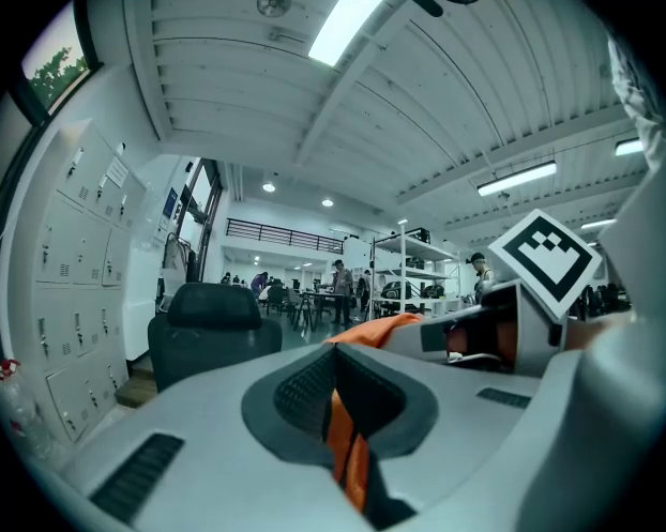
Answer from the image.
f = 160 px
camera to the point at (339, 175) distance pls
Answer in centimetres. 227
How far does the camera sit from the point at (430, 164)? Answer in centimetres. 187
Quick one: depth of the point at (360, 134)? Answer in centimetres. 159
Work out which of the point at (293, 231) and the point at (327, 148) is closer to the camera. point at (327, 148)
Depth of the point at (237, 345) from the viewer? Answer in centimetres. 53
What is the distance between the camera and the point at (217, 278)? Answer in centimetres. 489
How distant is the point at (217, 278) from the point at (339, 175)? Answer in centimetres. 515
